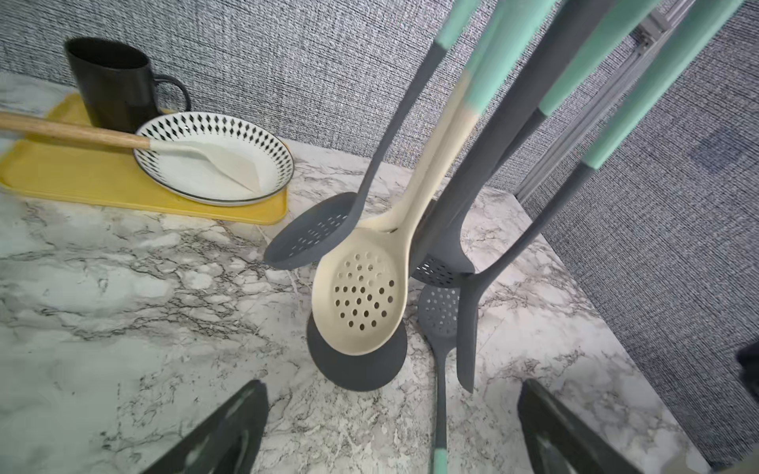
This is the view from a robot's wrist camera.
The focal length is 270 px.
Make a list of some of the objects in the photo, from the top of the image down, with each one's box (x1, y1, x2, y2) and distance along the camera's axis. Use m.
- beige slotted spoon: [312, 0, 553, 356]; 0.234 m
- black mug: [64, 37, 191, 133]; 0.335 m
- patterned white plate: [134, 112, 294, 206]; 0.373 m
- beige slotted spoon: [0, 112, 261, 194]; 0.419 m
- gray slotted spoon: [417, 285, 459, 474]; 0.405 m

